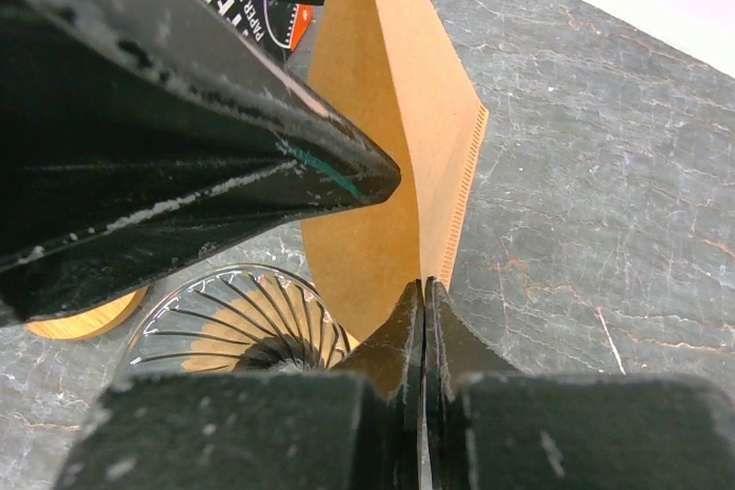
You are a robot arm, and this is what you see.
Q1. Fingertips: closer than 0.04 metres to the brown paper coffee filter @ x=388, y=74?
A1. nope

